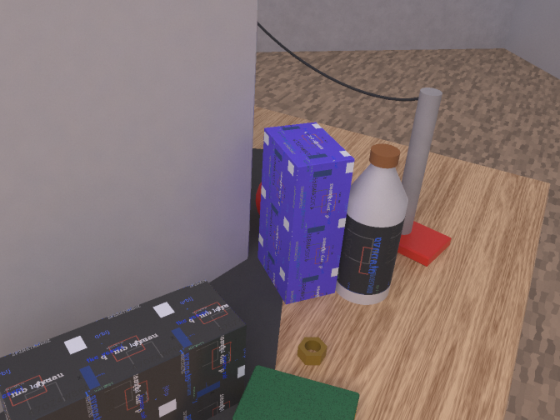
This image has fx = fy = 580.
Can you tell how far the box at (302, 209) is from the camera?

The camera is 58.3 cm from the box at (302, 209).

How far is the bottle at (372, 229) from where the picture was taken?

It's about 60.1 cm away.

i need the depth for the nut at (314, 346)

About 59.1 cm.

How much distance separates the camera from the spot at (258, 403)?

Estimated at 49.8 cm.

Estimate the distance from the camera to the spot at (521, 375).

160.4 cm.

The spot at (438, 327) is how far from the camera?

Close to 63.4 cm.

